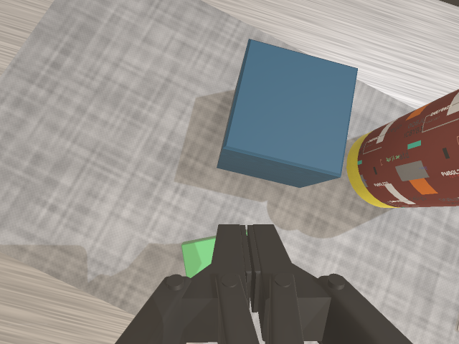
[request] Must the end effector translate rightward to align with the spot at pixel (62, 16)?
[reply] no
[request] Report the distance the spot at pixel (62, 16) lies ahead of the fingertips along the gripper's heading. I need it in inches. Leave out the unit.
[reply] 5.6
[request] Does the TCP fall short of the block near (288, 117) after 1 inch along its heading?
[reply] yes
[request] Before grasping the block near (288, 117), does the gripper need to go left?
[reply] no
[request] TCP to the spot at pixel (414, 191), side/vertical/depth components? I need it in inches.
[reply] right by 3.8 / up by 0.0 / forward by 1.7
